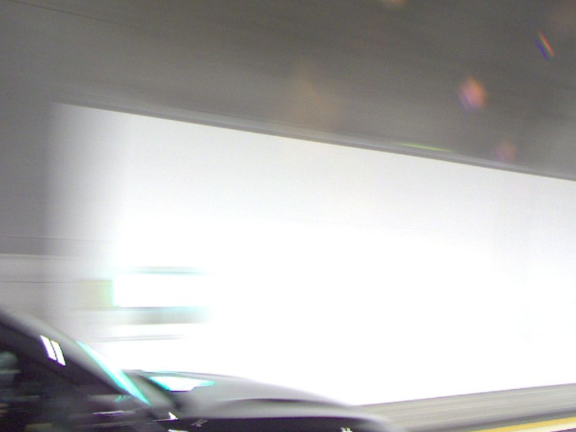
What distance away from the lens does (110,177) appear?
6362mm

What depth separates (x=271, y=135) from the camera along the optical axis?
7234 millimetres

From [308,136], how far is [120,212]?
2304 mm

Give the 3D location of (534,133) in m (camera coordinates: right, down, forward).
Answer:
(3.44, -1.09, 9.44)

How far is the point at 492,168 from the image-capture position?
915cm

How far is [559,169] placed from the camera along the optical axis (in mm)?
9938

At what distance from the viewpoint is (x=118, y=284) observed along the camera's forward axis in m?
6.43

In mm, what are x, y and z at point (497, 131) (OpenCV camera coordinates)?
(2801, -1074, 9014)

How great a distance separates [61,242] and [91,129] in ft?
3.54

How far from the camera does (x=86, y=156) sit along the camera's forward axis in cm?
623

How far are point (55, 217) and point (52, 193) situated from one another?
0.70 feet

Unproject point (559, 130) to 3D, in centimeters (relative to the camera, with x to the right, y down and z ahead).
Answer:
(387, -115, 962)

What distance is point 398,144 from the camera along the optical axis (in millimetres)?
8199

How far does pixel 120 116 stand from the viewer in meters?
6.32

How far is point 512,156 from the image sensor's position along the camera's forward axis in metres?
9.33

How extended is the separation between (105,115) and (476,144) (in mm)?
4975

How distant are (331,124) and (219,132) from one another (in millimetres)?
1440
